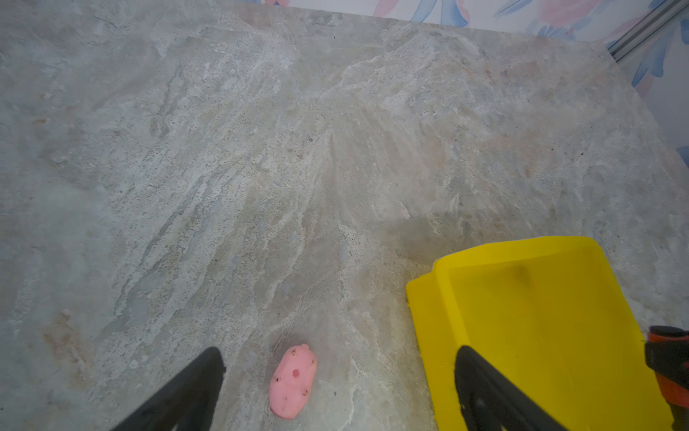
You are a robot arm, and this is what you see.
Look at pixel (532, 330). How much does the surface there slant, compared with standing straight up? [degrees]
90°
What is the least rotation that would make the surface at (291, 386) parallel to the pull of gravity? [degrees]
68°
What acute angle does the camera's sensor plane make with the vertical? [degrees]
65°
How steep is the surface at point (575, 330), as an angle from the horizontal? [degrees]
87°
